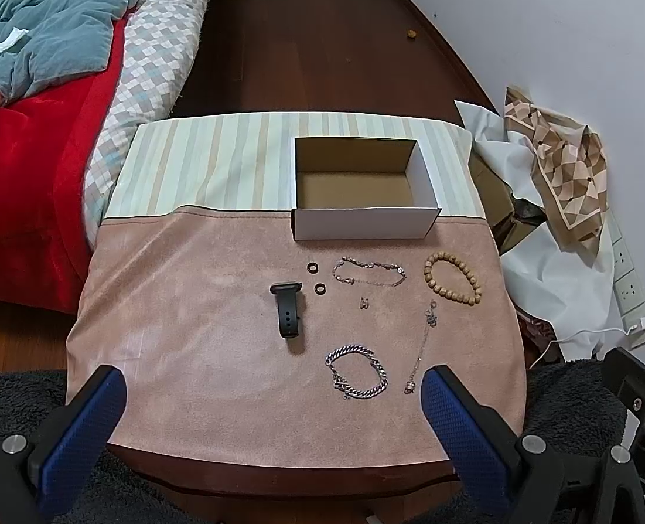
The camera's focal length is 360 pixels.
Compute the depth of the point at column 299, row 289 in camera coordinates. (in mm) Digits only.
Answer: 397
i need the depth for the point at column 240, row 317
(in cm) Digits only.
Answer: 41.3
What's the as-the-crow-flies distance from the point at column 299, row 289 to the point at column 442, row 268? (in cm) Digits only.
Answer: 20.1
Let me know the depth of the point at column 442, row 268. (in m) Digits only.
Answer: 0.464
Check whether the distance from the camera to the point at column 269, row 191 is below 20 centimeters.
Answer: nope
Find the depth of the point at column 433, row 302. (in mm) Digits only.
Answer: 440
